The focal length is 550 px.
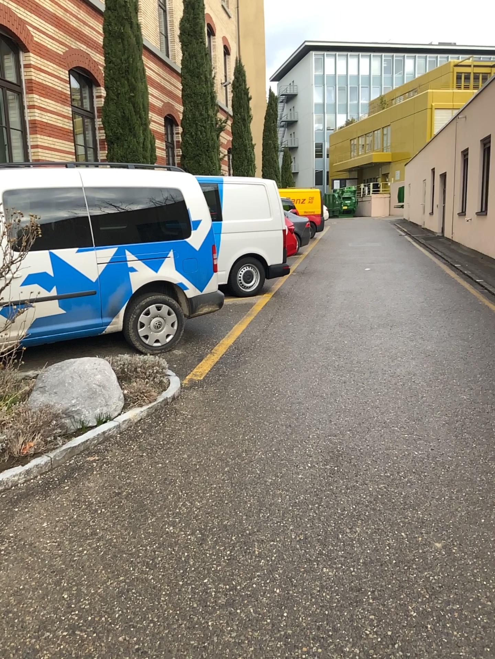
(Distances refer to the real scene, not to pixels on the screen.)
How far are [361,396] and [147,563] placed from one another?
7.77 feet

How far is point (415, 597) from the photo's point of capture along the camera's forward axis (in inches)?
85.3

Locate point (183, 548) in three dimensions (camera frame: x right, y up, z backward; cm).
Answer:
(-29, -102, -247)

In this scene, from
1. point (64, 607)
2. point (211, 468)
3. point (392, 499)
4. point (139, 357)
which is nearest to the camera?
point (64, 607)

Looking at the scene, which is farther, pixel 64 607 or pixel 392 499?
pixel 392 499

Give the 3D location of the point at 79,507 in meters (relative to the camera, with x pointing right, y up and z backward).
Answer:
(-0.86, -0.95, -2.82)

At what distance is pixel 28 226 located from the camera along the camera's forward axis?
3.60 meters

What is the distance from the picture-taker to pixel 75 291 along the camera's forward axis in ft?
16.0

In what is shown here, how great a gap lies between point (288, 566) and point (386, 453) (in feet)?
4.08

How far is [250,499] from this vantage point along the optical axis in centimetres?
288

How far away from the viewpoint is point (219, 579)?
228cm

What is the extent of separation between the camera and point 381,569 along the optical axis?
2.33 m

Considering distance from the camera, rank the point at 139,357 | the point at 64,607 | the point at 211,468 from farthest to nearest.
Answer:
the point at 139,357
the point at 211,468
the point at 64,607

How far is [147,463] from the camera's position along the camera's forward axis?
3273mm

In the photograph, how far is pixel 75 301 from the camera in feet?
16.3

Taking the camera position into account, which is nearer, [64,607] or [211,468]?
[64,607]

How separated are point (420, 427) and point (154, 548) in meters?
2.05

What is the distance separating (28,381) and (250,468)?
1.66 m

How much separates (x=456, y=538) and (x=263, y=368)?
2633 mm

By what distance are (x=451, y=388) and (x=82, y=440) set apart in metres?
2.86

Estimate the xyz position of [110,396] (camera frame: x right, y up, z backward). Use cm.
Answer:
(-92, -51, -373)

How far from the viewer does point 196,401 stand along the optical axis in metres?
4.24

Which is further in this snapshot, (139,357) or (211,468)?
(139,357)
